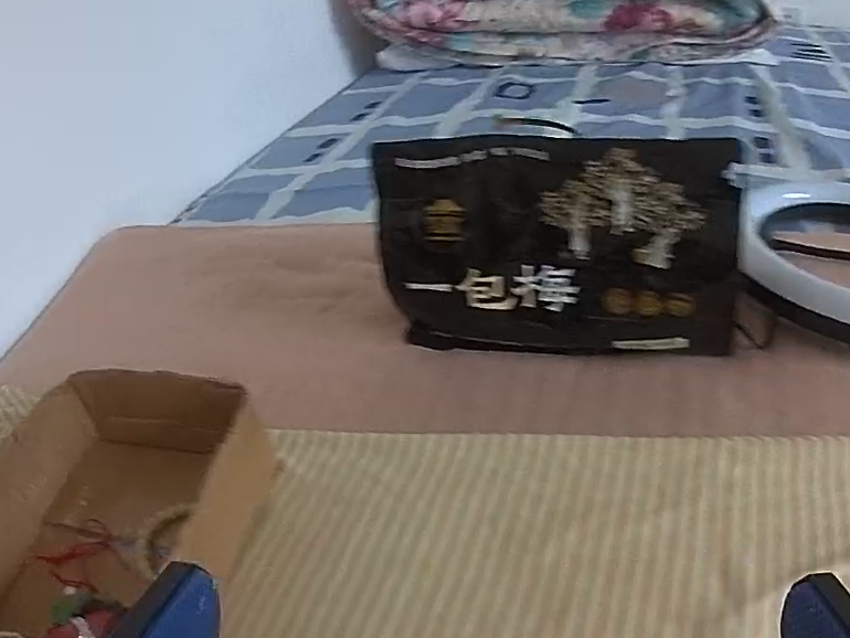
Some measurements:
Distance of the black snack bag @ column 510, row 244 from the lens in centimeters?
Answer:
Approx. 42.3 cm.
I'm wondering how far the box @ column 117, row 448 is from the black snack bag @ column 510, row 244. Report lengths in centimeters.
Answer:
Approx. 30.3 cm.
What is the longest measurement of the black snack bag @ column 510, row 244 in centimeters?
Answer:
Approx. 22.8 cm.
What distance separates the box @ column 117, row 448 from the camera in centimeters?
Answer:
Approx. 41.7 cm.
